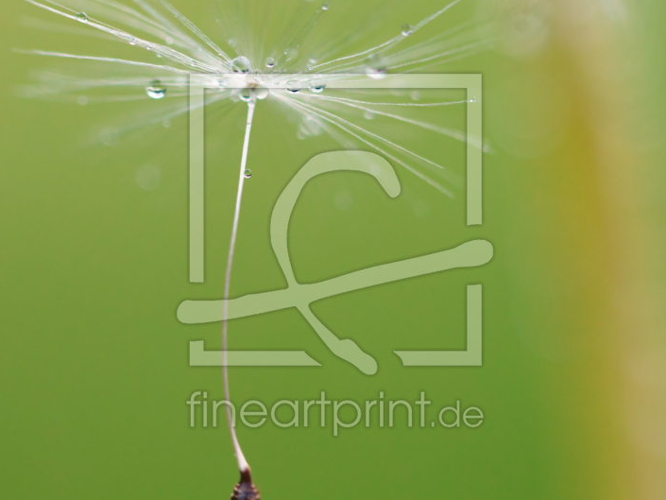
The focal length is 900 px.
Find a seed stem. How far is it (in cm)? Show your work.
Position in the image: (226, 296)
Opposite edges: (240, 469), (251, 92)
Apparent span = √((251 − 240)² + (469 − 92)²) = 377 px
Actual span ≈ 1.2 cm
Distance from the camera = focal length × actual span / apparent span = 900 × 1.2 / 377 = 2.9 cm
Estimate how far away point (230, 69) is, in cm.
3.6
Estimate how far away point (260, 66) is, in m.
0.037
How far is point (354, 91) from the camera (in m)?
0.039
